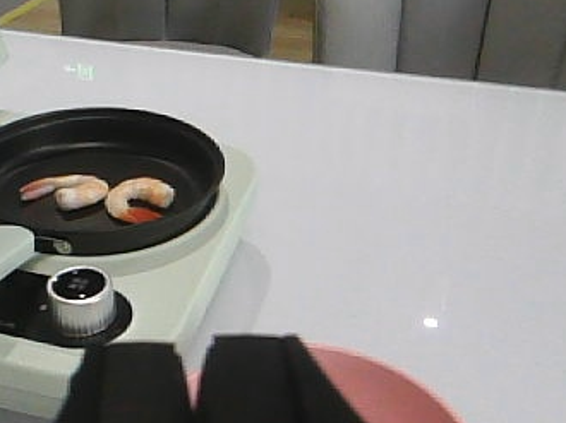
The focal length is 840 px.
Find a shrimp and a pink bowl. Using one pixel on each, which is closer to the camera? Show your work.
Shrimp: pixel (150, 190), depth ≈ 51.6 cm
Pink bowl: pixel (412, 422), depth ≈ 35.5 cm
Compare the depths: 35.5 < 51.6
Closer: pink bowl
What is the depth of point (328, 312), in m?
0.520
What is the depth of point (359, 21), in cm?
124.5
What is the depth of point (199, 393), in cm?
10.1
